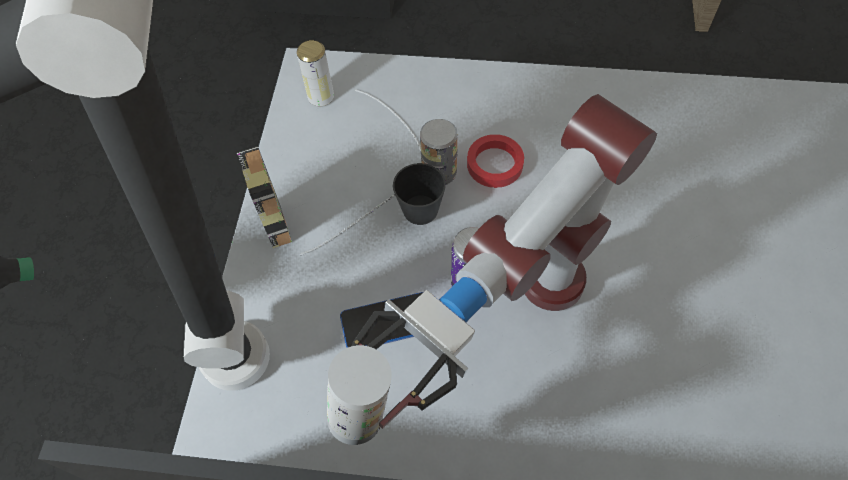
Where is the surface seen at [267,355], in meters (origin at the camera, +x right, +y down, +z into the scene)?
(-0.253, 0.186, 1.140)

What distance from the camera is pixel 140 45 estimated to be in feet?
1.682

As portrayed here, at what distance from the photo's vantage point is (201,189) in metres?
2.210

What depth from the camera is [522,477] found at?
1.053 m

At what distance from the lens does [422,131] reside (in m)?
1.226

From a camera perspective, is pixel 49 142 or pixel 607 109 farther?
pixel 49 142

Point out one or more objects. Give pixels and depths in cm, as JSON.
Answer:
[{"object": "can", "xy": [315, 73], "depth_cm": 133.2}]

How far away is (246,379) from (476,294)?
0.427m

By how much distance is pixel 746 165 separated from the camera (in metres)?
1.320

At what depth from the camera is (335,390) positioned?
0.732m

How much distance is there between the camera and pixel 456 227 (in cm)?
127.0

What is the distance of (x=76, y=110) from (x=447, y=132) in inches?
66.83

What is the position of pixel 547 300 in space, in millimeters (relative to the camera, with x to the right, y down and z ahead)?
(202, 99, 1157)

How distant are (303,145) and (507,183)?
402 mm

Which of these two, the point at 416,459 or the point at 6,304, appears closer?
the point at 416,459

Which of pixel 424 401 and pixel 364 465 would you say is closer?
pixel 424 401

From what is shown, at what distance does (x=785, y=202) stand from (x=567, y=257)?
0.520 m

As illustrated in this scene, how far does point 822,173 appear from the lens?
1307 mm
